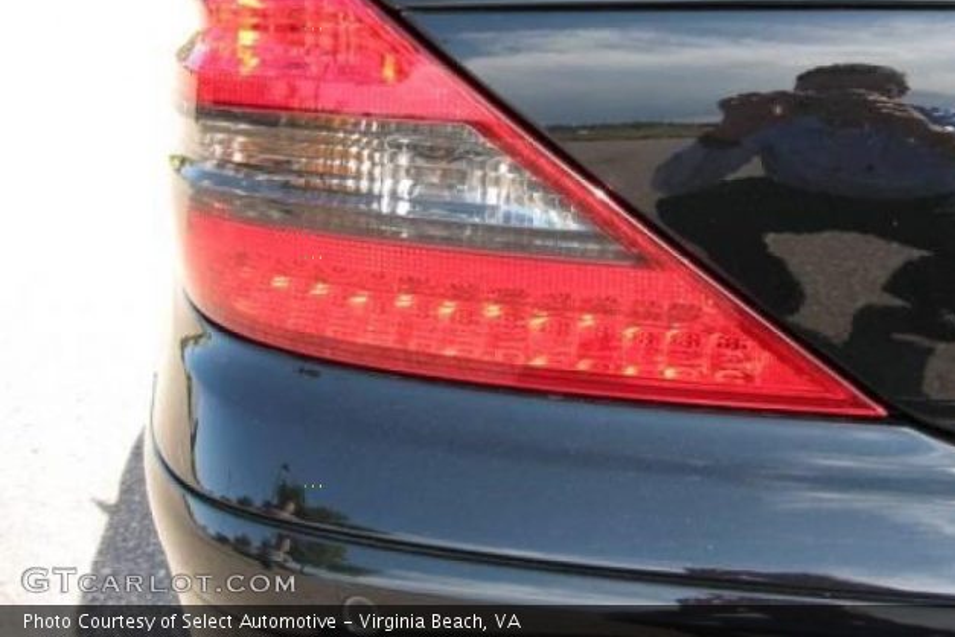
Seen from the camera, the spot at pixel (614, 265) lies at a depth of 0.989 metres.
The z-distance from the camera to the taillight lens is 0.998 metres.
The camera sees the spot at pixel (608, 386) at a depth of 0.995 metres.
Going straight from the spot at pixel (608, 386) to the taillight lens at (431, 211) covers 0.142 metres.
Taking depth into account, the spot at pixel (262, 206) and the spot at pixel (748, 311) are 0.290 metres apart.
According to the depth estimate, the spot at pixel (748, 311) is 0.987 metres from the camera.
